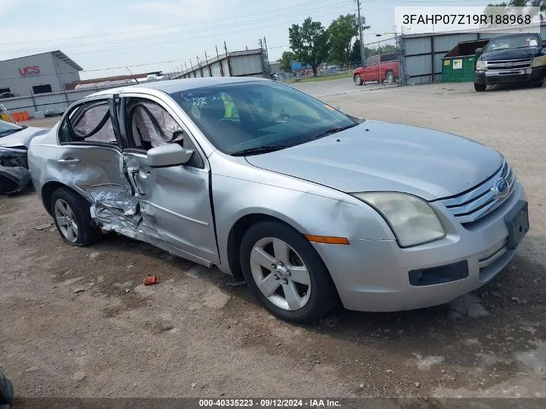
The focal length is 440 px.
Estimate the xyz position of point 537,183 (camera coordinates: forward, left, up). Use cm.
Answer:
(487, -291, 23)

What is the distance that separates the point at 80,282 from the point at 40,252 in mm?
1240

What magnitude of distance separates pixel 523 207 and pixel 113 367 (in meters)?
2.82

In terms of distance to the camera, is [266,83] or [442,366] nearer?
[442,366]

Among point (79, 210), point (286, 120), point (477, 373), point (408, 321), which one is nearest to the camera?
point (477, 373)

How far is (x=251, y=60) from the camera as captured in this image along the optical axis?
61.1 feet

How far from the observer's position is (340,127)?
3.66 meters

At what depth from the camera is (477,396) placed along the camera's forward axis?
2131 mm

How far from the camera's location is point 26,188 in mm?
8547

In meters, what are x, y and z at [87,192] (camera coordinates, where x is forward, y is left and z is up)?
(4.49, 1.88, 0.12)

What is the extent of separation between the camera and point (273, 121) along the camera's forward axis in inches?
140

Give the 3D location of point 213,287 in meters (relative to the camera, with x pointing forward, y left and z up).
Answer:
(3.61, 0.48, -0.67)

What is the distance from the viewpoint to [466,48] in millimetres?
20797

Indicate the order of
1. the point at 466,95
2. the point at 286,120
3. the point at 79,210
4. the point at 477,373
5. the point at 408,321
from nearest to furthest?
the point at 477,373, the point at 408,321, the point at 286,120, the point at 79,210, the point at 466,95

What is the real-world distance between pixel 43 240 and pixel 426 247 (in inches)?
188

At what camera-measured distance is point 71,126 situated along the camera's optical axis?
4.61 metres

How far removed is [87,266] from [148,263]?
2.19 feet

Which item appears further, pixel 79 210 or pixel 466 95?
pixel 466 95

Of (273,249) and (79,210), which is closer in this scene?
(273,249)

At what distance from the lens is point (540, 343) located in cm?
243

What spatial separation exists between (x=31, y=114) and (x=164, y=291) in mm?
37805

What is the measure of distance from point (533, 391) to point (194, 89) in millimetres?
3102

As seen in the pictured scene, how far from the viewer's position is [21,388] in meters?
2.70
